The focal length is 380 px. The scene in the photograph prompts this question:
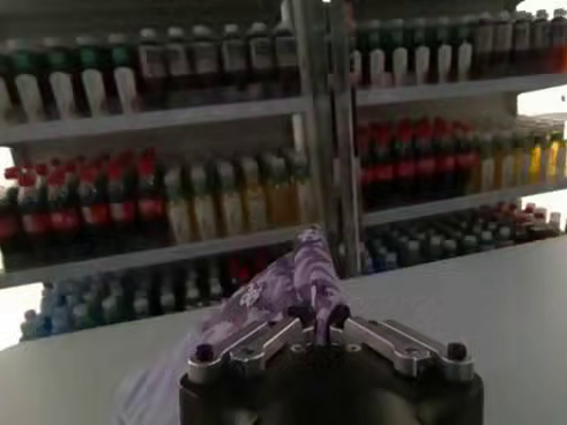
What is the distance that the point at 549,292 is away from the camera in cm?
50.6

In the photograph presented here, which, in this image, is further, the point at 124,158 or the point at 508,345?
the point at 124,158

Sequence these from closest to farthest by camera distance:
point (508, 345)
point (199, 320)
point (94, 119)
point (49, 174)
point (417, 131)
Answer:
point (508, 345), point (199, 320), point (94, 119), point (49, 174), point (417, 131)

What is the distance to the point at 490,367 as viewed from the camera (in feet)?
1.263

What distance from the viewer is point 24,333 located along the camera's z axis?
1042mm

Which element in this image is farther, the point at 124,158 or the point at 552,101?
the point at 552,101

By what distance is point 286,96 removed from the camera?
1.078m

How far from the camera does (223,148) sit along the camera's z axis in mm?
1375

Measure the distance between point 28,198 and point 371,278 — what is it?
34.44 inches

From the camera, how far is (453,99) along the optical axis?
1527 millimetres

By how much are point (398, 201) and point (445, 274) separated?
62.9 centimetres

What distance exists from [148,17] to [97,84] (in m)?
0.431

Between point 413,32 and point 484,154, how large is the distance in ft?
1.450

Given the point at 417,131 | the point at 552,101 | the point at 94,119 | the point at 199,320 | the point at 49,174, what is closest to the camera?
the point at 199,320

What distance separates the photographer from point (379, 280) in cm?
59.0

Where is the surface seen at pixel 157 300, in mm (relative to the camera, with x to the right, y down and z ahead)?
(-374, 263, 1139)

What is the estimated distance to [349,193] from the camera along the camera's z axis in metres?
1.011

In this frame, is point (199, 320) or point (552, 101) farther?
point (552, 101)

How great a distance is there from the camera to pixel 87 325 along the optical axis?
3.455 ft

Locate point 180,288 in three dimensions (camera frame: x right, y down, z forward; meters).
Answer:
(-0.319, 0.235, 1.190)

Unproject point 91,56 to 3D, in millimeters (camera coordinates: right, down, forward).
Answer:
(-471, -384, 951)

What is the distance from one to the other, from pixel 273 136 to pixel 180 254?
1.912 ft

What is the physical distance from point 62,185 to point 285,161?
59.9 cm
